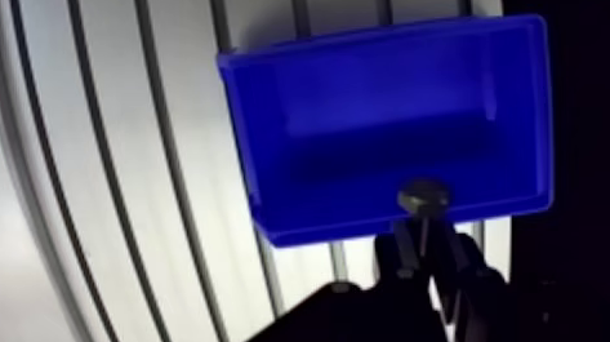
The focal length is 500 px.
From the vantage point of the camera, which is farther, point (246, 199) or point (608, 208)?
point (608, 208)

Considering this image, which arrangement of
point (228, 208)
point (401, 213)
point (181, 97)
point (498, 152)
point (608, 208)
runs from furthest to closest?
point (608, 208)
point (228, 208)
point (181, 97)
point (498, 152)
point (401, 213)

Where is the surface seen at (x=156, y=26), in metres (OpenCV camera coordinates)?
(-0.095, -0.092, 0.297)

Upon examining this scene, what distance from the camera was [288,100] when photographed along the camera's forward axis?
30.5 cm

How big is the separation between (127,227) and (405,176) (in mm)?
204

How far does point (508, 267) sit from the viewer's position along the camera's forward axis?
1.114 feet

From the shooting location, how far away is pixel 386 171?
1.013 ft

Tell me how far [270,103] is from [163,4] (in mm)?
95

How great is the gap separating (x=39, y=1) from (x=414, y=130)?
0.888 feet

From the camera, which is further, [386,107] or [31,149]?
[31,149]

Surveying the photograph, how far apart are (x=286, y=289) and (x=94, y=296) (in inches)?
6.43

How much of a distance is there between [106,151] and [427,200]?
0.250 m

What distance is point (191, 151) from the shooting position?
323 millimetres

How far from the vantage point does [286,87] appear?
0.302m

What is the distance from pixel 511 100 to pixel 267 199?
154 millimetres

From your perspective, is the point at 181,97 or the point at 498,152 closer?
the point at 498,152

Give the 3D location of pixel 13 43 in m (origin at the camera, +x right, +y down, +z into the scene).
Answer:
(-0.212, -0.094, 0.305)

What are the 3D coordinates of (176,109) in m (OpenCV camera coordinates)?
(-0.084, -0.041, 0.314)

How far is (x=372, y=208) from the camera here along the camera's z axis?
0.270 meters

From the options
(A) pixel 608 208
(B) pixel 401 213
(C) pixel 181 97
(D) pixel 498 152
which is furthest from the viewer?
(A) pixel 608 208

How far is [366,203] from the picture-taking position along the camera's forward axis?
0.276 m

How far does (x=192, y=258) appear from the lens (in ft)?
1.153

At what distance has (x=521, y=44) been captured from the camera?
0.755ft
